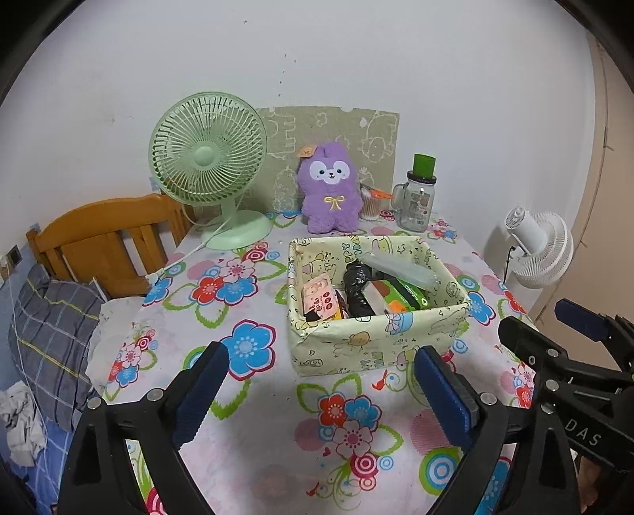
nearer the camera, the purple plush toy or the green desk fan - The green desk fan.
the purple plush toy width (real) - 5 in.
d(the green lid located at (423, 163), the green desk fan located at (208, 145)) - 17 in.
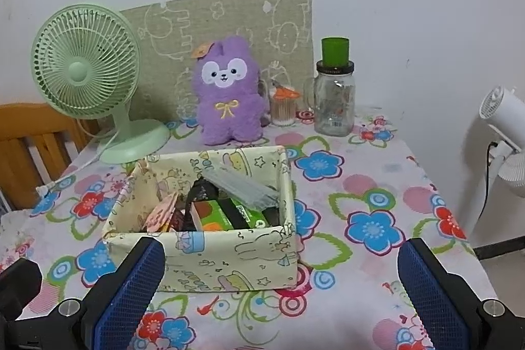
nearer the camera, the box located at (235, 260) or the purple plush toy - The box.
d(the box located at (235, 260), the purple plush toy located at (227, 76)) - 16 in.
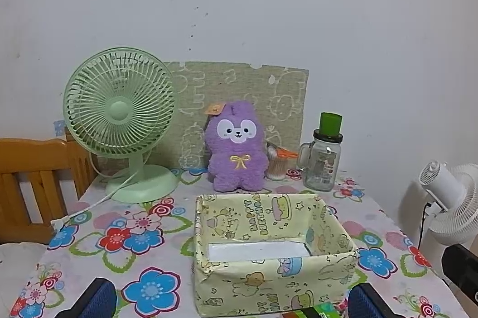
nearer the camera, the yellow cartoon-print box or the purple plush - The yellow cartoon-print box.
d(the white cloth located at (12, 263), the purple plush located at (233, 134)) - 24 in.
